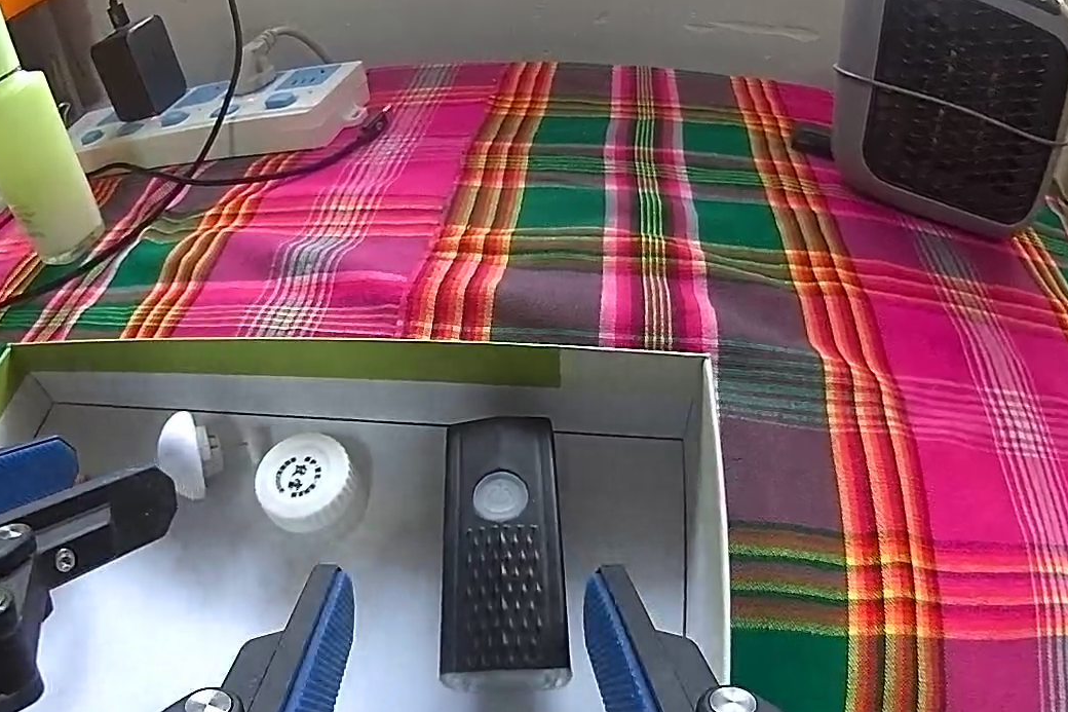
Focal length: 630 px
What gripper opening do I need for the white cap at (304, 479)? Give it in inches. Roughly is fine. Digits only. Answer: 1
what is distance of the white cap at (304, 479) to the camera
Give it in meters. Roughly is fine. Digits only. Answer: 0.16
